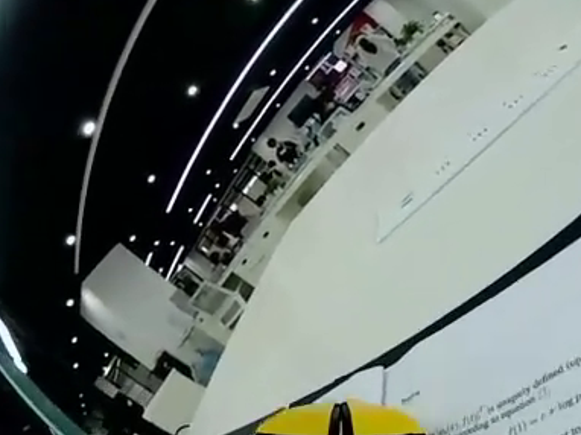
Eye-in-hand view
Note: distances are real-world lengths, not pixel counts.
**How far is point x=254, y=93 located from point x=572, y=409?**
624.1 centimetres

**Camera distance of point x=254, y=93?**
575.7 centimetres

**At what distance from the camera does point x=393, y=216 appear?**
28.5 centimetres

